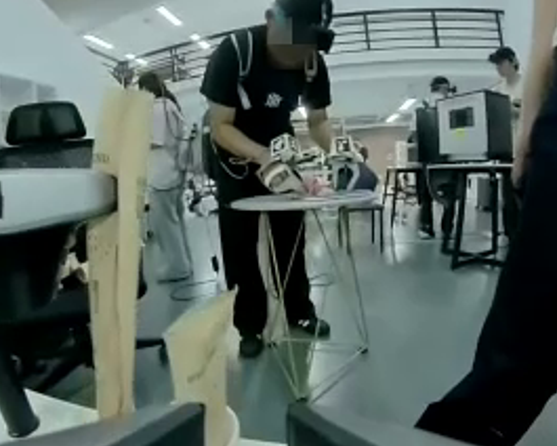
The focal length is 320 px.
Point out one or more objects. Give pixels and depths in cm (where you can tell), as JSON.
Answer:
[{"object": "toothbrush", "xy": [116, 251], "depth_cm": 16.9}, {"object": "pale cup", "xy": [219, 432]}]

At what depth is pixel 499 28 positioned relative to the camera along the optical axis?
453.6 centimetres

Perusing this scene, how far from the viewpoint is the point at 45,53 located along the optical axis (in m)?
2.65

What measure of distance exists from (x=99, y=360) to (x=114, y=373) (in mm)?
12

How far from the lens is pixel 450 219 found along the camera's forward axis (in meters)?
2.57

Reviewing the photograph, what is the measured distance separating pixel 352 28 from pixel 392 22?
0.72m

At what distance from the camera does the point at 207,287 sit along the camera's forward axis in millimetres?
2166

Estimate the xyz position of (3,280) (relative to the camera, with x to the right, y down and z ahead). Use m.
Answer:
(-0.168, 0.032, 0.153)

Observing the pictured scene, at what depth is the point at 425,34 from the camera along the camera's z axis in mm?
4988

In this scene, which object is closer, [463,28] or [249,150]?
[249,150]

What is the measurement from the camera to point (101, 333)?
6.40 inches

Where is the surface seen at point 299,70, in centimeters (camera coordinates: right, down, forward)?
(8.1, -56.0, 112.3)

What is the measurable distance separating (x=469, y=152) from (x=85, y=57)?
420.6 centimetres

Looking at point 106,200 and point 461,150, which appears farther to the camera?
point 461,150

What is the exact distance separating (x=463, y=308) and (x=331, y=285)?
827 mm

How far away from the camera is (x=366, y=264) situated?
243.6 cm

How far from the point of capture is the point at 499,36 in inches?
179.98

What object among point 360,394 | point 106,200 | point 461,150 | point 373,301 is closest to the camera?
point 106,200
